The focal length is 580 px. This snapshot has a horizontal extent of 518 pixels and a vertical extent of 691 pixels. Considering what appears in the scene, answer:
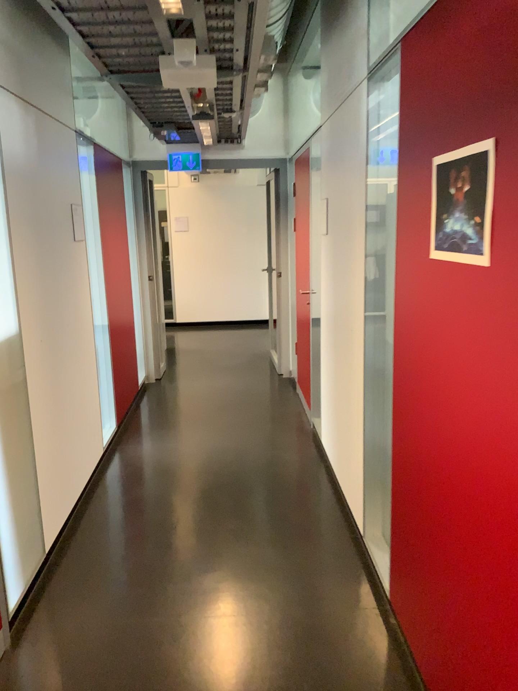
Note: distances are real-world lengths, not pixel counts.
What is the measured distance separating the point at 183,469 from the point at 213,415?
1.05 meters

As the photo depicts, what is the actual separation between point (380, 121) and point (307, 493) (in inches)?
82.4

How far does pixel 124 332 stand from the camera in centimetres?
462

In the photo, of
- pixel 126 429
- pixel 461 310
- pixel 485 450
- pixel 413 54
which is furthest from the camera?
pixel 126 429

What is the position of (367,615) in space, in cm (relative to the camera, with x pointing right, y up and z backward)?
(44, -112, -233)

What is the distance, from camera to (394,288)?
1975mm

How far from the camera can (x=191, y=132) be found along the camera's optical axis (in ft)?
15.2

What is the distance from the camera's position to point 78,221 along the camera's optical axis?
341 centimetres

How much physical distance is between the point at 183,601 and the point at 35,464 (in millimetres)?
873

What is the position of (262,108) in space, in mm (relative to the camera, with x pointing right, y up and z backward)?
(30, 1819, -4559)

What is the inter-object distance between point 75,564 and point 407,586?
156cm

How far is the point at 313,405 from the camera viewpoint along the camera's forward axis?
4.36 meters

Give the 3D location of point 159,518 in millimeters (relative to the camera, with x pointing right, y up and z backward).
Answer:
(-541, -988, -3156)

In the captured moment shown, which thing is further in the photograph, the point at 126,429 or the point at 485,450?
the point at 126,429

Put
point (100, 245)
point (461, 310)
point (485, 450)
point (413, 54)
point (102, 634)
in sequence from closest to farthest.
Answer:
point (485, 450) → point (461, 310) → point (413, 54) → point (102, 634) → point (100, 245)

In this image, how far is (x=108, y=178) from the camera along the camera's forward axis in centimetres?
422

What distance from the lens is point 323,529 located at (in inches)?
119

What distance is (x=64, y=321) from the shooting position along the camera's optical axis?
312cm

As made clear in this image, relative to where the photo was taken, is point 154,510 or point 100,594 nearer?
point 100,594

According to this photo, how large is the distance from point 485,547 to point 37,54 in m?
2.95

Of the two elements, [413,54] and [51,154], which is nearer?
[413,54]

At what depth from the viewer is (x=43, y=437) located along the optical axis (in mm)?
2705

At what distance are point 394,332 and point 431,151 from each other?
64 cm
